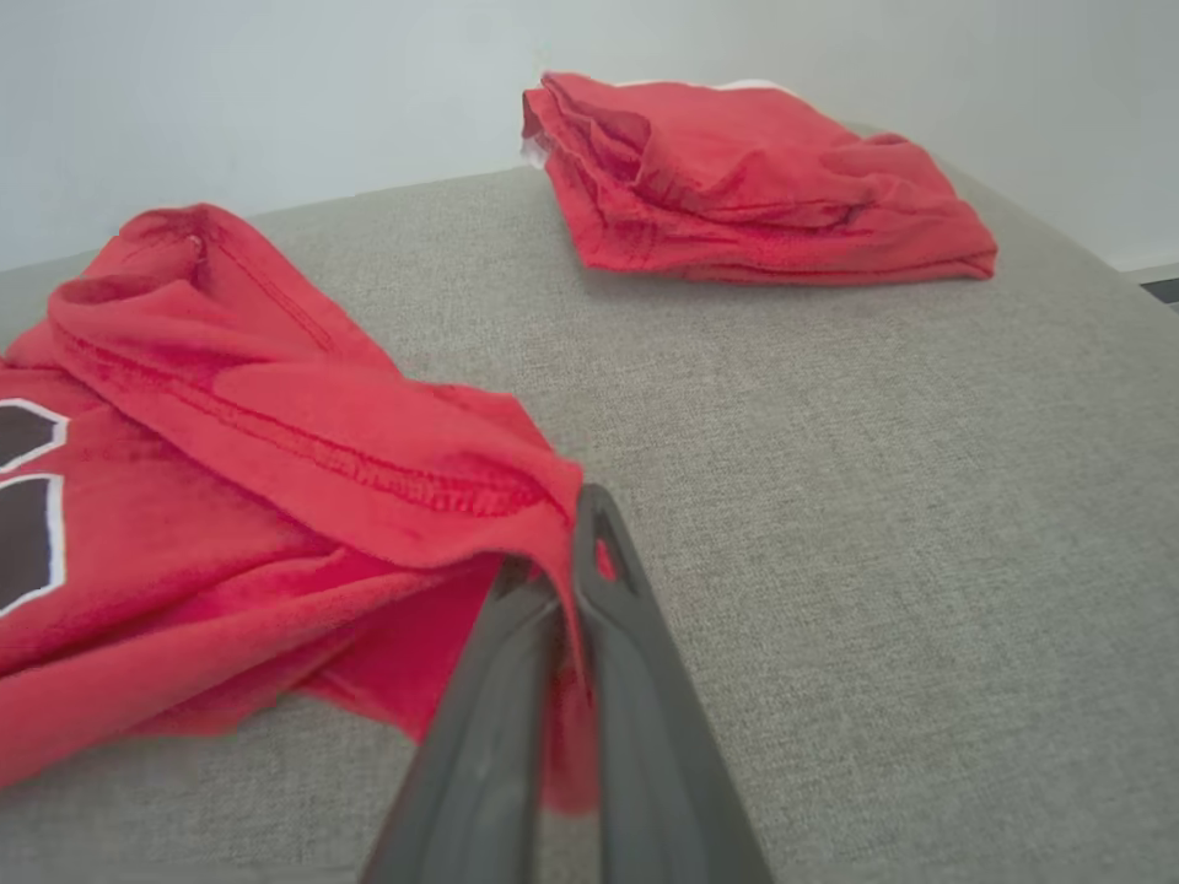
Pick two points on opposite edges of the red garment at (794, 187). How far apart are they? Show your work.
Real size ≈ 16.2 cm
Endpoints: (546, 170), (959, 199)
Apparent size = √((959 − 546)² + (199 − 170)²) = 414 px
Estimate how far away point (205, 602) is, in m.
0.129
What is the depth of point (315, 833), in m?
0.126
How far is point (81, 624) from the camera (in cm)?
12.0
